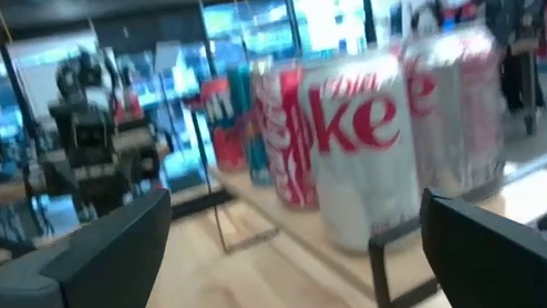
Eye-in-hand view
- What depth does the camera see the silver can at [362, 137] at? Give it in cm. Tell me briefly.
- The silver can at [362, 137] lies at roughly 22.9 centimetres from the camera.
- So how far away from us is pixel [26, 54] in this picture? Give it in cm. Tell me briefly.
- Seen from the camera, pixel [26, 54] lies at a depth of 285.5 centimetres.
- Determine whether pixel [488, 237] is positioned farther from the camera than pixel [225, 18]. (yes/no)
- no
